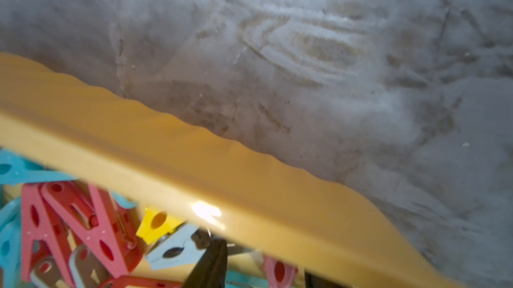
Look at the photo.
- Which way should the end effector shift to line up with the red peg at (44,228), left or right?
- The red peg at (44,228)? left.
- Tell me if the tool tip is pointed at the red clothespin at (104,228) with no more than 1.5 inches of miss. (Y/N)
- N
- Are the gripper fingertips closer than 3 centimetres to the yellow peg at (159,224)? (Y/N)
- N
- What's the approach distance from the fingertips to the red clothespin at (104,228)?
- Approximately 6 millimetres.
